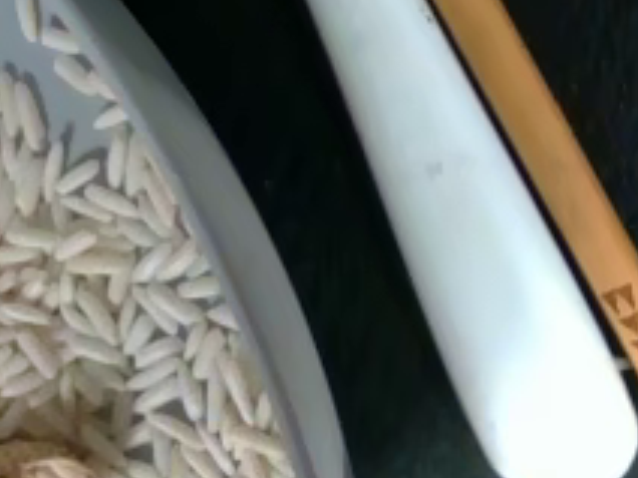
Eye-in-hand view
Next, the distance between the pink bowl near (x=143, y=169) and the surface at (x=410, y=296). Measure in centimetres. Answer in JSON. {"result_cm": null}
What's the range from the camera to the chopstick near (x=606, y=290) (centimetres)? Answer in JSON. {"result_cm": 12.6}
